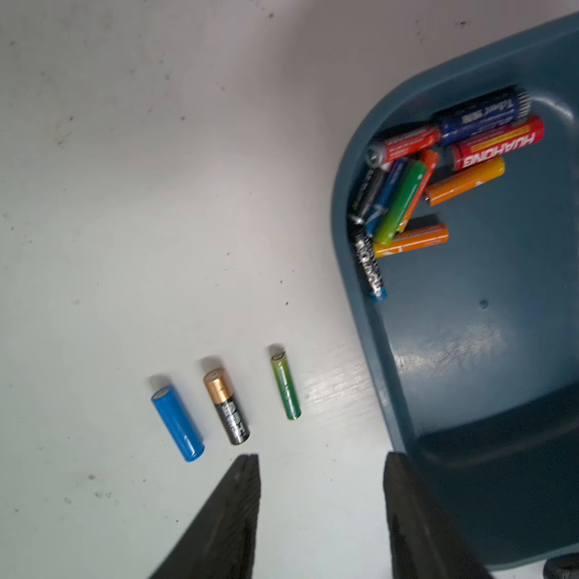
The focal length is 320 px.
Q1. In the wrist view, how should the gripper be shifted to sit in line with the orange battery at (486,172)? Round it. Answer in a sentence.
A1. To point right at the orange battery at (486,172), I need to shift 3 inches right and 2 inches up.

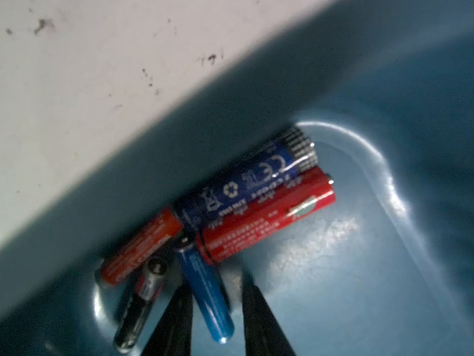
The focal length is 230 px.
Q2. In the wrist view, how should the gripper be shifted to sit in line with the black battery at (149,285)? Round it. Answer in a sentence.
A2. To point right at the black battery at (149,285), I need to shift 1 inch left and 0 inches up.

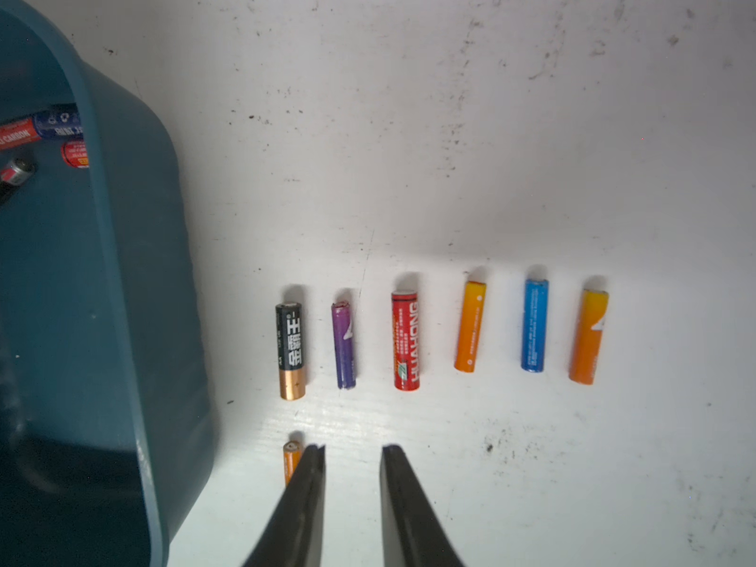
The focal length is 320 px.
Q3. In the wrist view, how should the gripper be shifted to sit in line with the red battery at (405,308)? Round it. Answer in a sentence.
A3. To point right at the red battery at (405,308), I need to shift 1 inch right and 0 inches up.

